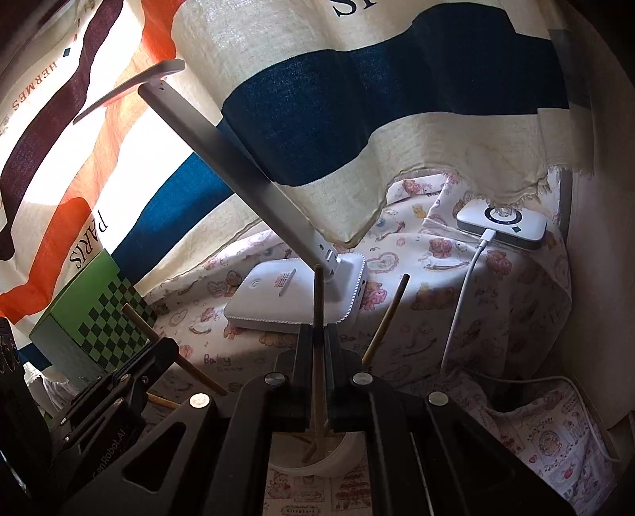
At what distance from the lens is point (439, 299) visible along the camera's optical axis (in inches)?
7.35

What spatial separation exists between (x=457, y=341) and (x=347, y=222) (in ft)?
0.619

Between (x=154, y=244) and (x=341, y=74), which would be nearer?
(x=341, y=74)

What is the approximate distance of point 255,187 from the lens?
156 mm

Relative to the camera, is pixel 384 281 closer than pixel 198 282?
Yes

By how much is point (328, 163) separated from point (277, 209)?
57 millimetres

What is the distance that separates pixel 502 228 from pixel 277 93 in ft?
0.699

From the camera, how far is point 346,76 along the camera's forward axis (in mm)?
112

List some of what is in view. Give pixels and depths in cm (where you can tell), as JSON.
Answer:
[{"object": "white charger", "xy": [502, 224], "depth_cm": 17.9}, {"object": "loose chopstick", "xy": [387, 318]}]

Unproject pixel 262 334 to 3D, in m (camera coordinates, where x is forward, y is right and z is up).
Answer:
(0.209, -0.049, -0.059)

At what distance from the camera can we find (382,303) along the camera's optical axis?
0.190m

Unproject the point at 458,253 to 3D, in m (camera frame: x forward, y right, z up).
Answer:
(0.196, 0.129, 0.013)

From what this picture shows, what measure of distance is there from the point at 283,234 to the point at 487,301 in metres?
0.200

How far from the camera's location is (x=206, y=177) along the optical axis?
8.86 inches

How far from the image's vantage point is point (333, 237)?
5.81 inches

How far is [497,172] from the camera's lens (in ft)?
0.323

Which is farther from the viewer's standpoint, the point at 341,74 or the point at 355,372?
the point at 341,74

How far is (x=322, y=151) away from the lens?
4.54 inches
